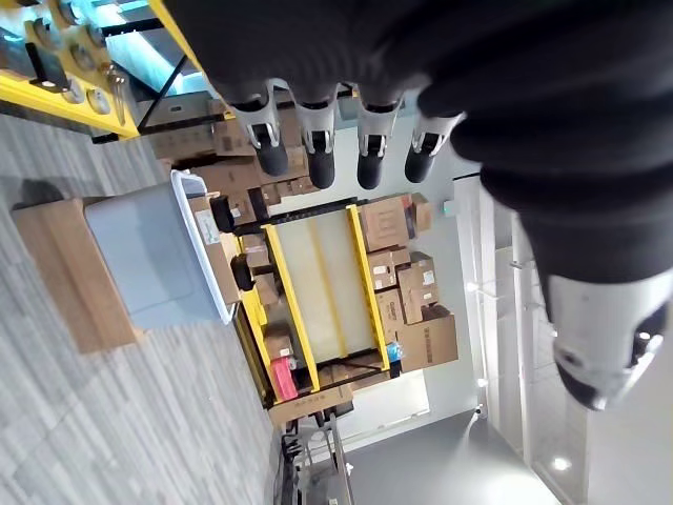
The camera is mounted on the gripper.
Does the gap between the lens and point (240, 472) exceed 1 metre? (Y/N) Y
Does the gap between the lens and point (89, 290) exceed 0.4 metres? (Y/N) Y
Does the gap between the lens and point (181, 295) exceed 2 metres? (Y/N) N
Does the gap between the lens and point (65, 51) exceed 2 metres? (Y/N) N
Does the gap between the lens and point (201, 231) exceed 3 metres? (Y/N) N
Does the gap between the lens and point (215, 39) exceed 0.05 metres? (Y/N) Y
